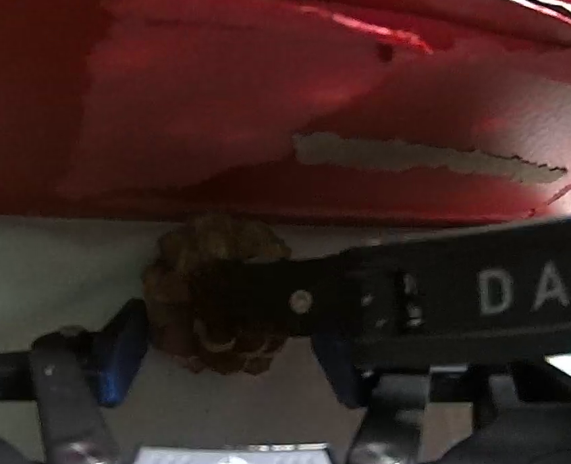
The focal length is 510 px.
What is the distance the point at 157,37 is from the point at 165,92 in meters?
0.02

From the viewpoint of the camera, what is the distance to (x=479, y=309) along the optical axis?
0.07 m

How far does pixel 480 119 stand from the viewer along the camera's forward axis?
0.447 ft

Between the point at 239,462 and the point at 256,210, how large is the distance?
120 mm

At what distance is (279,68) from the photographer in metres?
0.11

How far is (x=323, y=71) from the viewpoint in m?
0.11

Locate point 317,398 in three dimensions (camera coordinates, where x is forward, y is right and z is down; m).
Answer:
(0.170, 0.012, 0.058)

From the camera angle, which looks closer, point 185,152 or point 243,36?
point 243,36

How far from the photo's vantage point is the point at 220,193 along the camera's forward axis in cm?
16.2

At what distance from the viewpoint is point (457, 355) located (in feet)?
0.24

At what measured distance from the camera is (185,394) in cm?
15.5

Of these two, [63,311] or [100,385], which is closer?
[100,385]

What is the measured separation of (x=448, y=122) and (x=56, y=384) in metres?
0.12

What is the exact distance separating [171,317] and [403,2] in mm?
97

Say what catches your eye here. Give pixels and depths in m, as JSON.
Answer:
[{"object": "brown pine cone", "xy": [214, 299], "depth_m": 0.130}, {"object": "red cardboard box", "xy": [221, 63], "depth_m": 0.102}]

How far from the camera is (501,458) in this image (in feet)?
0.21

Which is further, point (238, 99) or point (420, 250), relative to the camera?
point (238, 99)

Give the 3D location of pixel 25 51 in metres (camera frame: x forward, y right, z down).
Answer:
(0.090, -0.053, -0.037)
